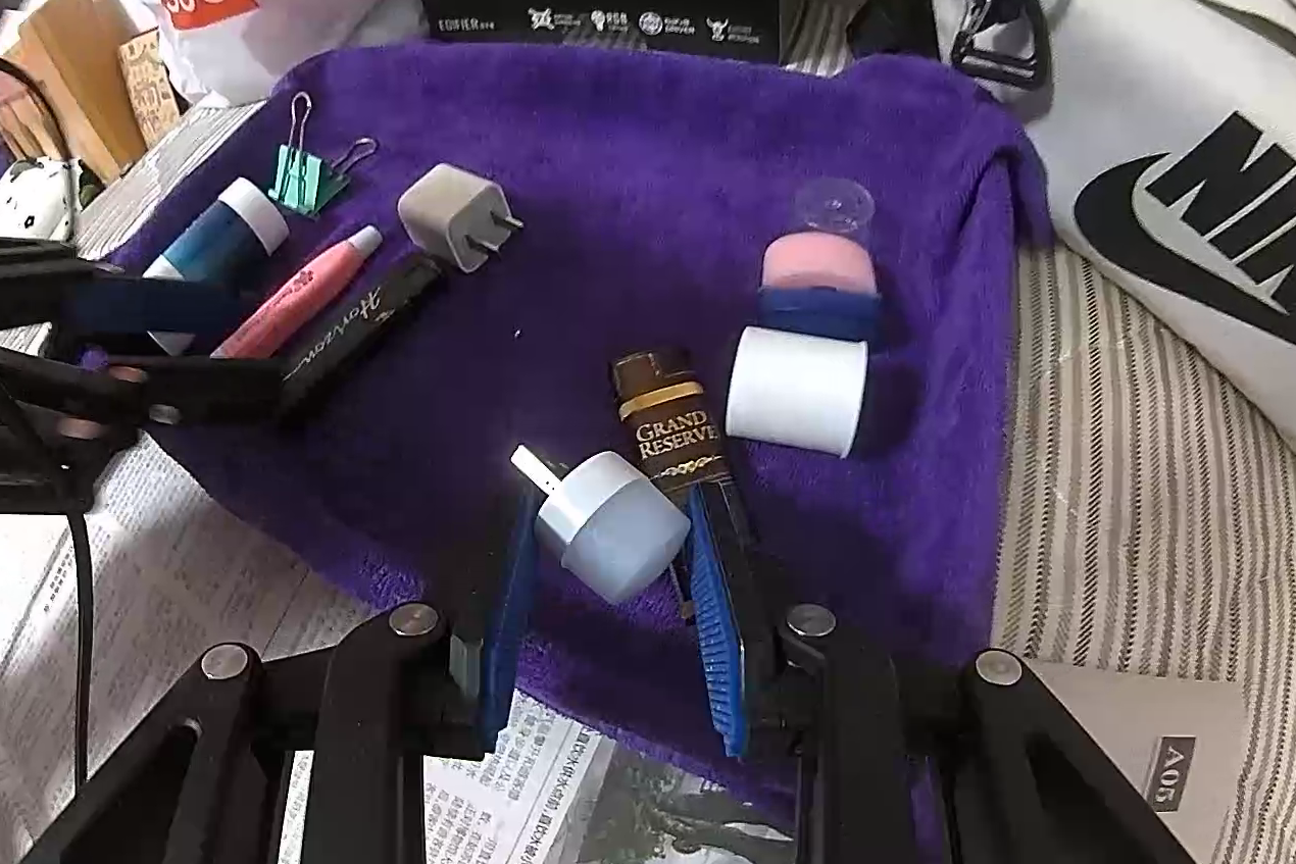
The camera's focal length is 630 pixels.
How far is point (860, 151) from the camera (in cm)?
20.1
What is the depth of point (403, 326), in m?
0.205
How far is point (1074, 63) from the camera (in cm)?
13.5
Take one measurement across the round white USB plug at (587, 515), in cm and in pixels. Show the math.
Physical size ≈ 2.2 cm
Opposite edges: (552, 551), (635, 467)
Apparent size = √((635 − 552)² + (551 − 467)²) = 118 px
